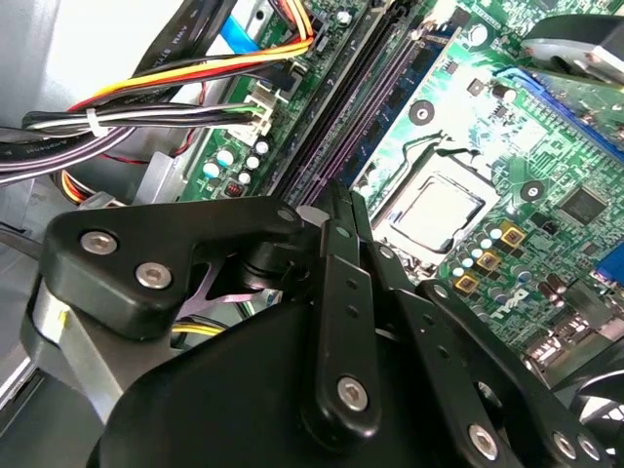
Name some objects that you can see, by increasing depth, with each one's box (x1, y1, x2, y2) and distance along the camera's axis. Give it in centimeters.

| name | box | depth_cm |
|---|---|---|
| blue cable | [220, 16, 259, 54] | 13.0 |
| black square chip | [410, 49, 433, 72] | 16.8 |
| black square chip | [467, 79, 485, 97] | 17.4 |
| black square chip | [387, 88, 406, 108] | 17.5 |
| black square chip | [366, 121, 382, 142] | 18.4 |
| black square chip | [542, 220, 559, 235] | 20.1 |
| black square chip | [560, 187, 607, 225] | 20.3 |
| green motherboard | [181, 0, 624, 352] | 20.6 |
| black square chip | [529, 212, 550, 228] | 20.9 |
| black square chip | [494, 239, 514, 254] | 21.6 |
| black square chip | [582, 242, 599, 256] | 21.7 |

